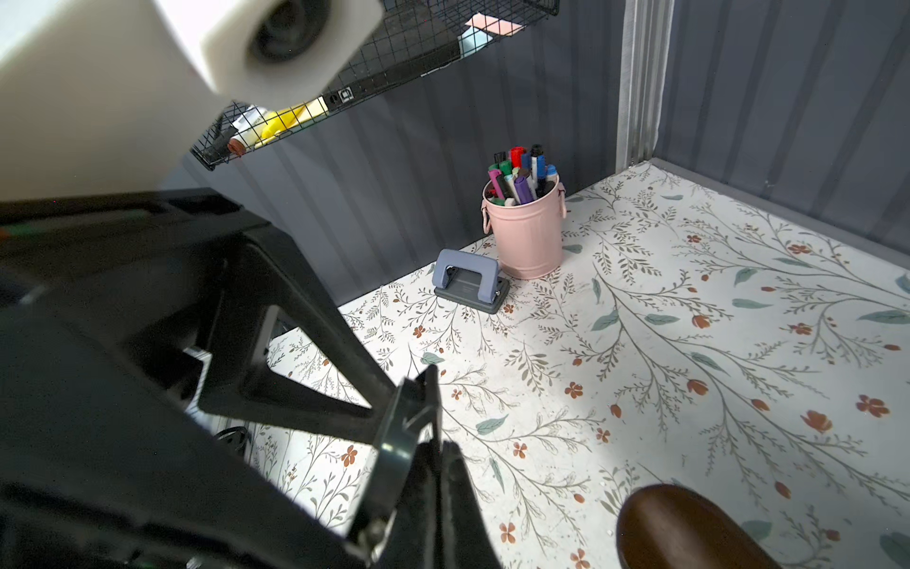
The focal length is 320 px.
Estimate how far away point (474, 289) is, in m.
0.45
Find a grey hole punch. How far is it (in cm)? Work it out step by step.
Pixel: (469, 281)
Opposite edges: (435, 267), (507, 291)
Apparent size = √((507 - 435)² + (291 - 267)²) = 76 px
Real size ≈ 10.9 cm
Distance = focal length × real size / apparent size = 320 × 10.9 / 76 = 45.9 cm
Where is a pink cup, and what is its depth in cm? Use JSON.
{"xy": [526, 226], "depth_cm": 39.4}
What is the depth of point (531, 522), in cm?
26.2
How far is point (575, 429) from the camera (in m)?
0.30
